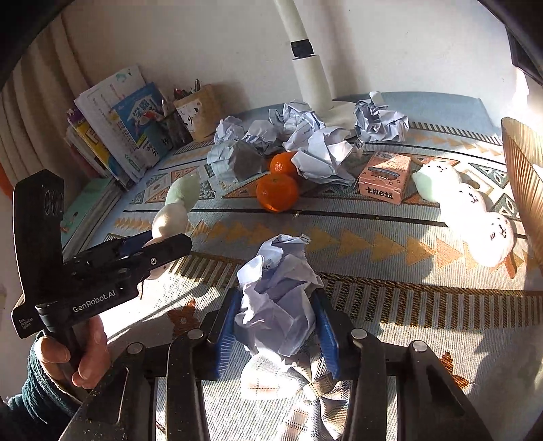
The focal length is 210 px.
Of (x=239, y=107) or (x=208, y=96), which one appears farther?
(x=239, y=107)

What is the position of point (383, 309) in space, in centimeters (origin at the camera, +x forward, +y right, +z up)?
(11.8, 7.1, -4.5)

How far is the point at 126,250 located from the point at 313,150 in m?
0.201

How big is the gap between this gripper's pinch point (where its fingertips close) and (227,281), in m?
0.059

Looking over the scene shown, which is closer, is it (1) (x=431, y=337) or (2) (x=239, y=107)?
(1) (x=431, y=337)

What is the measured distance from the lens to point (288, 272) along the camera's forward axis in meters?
0.113

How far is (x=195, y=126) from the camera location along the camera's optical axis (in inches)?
14.92

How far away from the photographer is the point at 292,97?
358 mm

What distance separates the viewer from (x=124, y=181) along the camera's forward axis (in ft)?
1.375

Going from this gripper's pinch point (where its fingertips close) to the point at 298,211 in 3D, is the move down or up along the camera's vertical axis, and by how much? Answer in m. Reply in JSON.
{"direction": "up", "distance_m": 0.064}

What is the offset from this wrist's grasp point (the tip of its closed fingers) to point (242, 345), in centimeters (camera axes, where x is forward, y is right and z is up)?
(0.5, -2.4, -3.8)

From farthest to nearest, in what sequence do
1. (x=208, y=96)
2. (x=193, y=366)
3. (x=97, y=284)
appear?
(x=208, y=96)
(x=97, y=284)
(x=193, y=366)

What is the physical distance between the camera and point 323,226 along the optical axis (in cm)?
17.5

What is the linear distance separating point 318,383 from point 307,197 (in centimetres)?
16.2

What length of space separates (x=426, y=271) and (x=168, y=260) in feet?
0.633

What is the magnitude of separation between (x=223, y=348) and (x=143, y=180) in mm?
497

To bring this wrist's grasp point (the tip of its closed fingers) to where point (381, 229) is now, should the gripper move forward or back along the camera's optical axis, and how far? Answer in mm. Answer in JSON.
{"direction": "forward", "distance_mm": 25}

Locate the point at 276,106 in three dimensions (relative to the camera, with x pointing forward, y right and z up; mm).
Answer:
(381, 5, 287)

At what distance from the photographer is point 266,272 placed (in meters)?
0.112

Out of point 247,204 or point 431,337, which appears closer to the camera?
point 431,337

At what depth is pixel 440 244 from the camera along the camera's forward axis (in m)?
0.126

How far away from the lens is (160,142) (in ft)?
1.516

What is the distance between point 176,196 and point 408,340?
0.221m

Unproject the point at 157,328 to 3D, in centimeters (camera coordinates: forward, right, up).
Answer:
(16.3, -10.9, -8.3)

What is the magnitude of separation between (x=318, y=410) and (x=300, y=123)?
26.9cm

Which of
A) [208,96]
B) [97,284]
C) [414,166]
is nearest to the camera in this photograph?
[97,284]

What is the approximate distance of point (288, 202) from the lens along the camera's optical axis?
184mm
